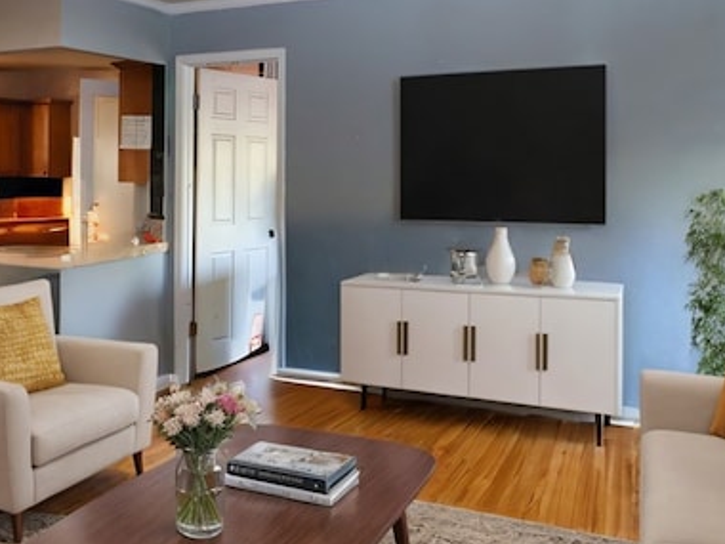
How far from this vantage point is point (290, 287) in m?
5.04

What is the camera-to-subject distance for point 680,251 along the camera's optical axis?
410 cm

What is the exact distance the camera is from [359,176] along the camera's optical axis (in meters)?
4.83

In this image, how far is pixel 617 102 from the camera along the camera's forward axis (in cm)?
418

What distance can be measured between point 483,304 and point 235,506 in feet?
7.53

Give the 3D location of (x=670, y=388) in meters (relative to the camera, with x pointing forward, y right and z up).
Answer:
(2.76, 1.11, -0.42)

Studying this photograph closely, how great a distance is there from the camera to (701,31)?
3.99 metres

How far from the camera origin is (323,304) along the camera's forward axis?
16.3 feet

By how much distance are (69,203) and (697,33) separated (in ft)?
21.5

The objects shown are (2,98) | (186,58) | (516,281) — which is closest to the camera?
(516,281)

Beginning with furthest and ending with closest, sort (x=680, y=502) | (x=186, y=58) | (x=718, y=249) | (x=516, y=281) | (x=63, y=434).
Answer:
(x=186, y=58) → (x=516, y=281) → (x=718, y=249) → (x=63, y=434) → (x=680, y=502)

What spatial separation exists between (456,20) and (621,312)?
1.95m

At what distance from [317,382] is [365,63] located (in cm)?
208

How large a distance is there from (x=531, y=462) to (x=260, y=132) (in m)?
3.33

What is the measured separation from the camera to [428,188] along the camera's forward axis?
4.60 meters

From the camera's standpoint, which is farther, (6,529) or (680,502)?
(6,529)

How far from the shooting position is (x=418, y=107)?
15.0ft

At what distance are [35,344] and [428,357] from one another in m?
2.07

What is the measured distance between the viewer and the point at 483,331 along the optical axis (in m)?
4.14

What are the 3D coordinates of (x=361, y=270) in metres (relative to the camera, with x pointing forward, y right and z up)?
(4.86, -0.01, 0.01)

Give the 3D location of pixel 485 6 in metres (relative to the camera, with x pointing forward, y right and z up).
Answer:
(4.41, 0.72, 1.56)

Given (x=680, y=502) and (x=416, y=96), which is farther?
(x=416, y=96)
